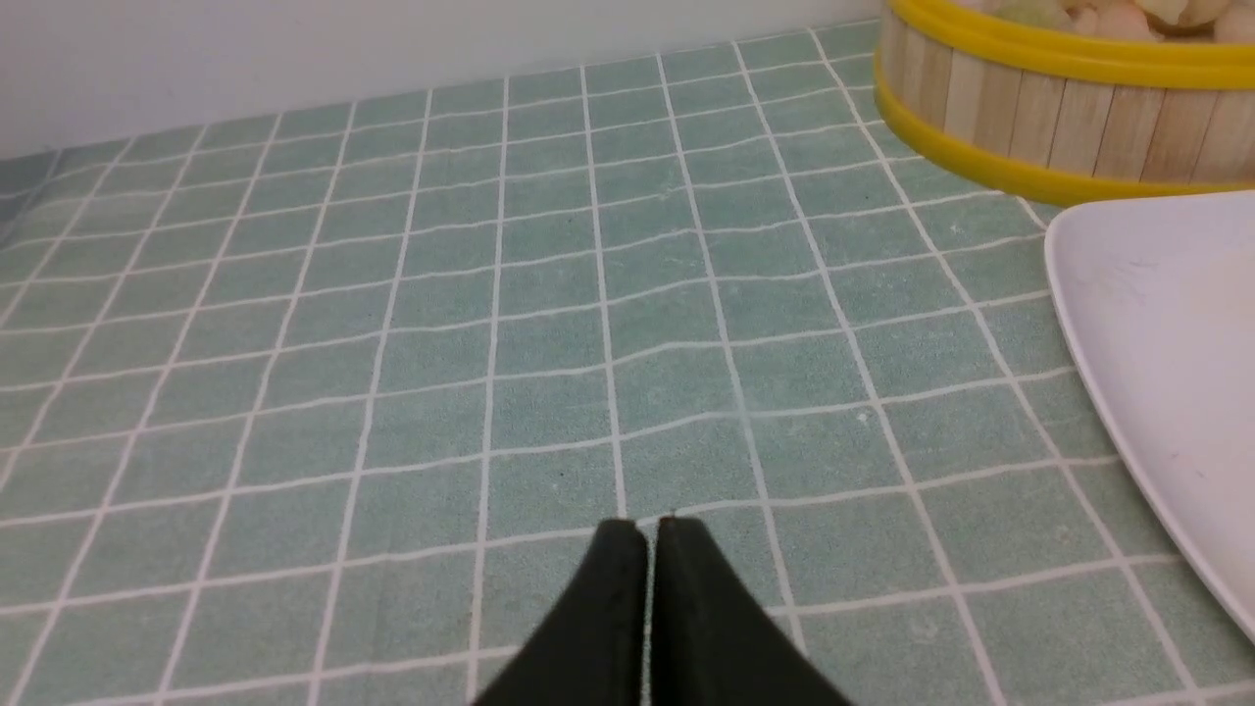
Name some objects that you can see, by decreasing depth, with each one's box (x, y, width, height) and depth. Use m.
- yellow wooden basket: [875, 0, 380, 205], 0.373 m
- white plate: [1045, 191, 210, 450], 0.328 m

